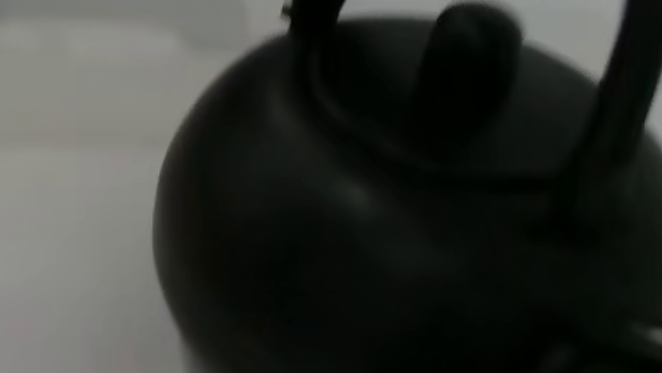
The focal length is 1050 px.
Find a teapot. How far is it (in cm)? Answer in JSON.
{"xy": [413, 264], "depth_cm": 21.6}
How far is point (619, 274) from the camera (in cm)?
21.6
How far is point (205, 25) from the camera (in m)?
0.443
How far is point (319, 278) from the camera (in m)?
0.224
